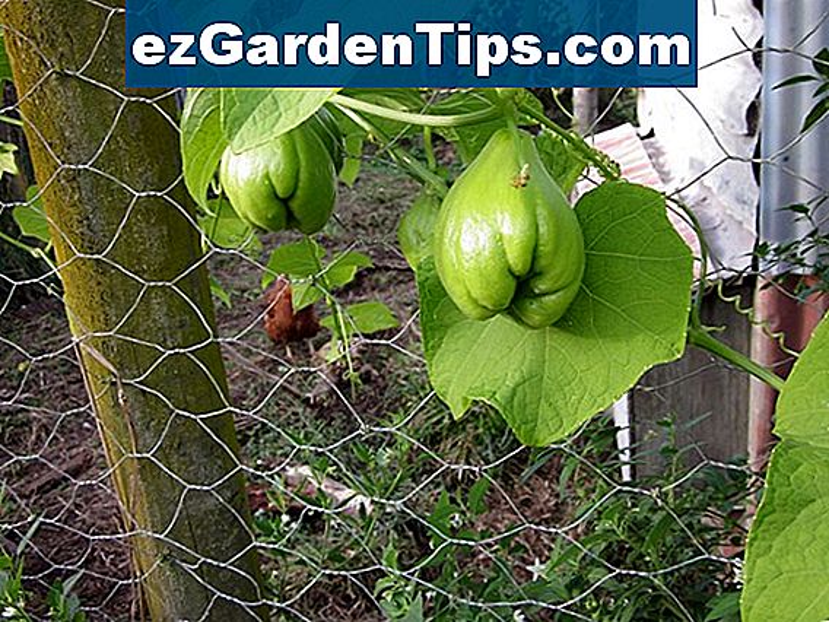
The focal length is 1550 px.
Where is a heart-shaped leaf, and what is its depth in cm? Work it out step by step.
Position in the image: (583, 338)
Edges: (451, 408), (685, 247)
Apparent size = sqrt((685 - 451)^2 + (408 - 247)^2) = 284 px
True size ≈ 19.9 cm
Distance from the camera = focal length * true size / apparent size = 1550 * 19.9 / 284 = 108.6 cm
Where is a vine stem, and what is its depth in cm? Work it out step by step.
Position in the image: (418, 116)
Edges: (330, 101), (498, 117)
Apparent size = sqrt((498 - 330)^2 + (117 - 101)^2) = 169 px
True size ≈ 11.1 cm
Distance from the camera = focal length * true size / apparent size = 1550 * 11.1 / 169 = 101.8 cm
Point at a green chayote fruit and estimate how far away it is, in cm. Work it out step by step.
Position in the image: (510, 237)
Edges: (496, 132), (520, 321)
Apparent size = sqrt((520 - 496)^2 + (321 - 132)^2) = 191 px
True size ≈ 12.1 cm
Distance from the camera = focal length * true size / apparent size = 1550 * 12.1 / 191 = 98.2 cm
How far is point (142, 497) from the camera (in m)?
1.529
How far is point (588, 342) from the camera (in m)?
1.084
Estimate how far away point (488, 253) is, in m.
0.970
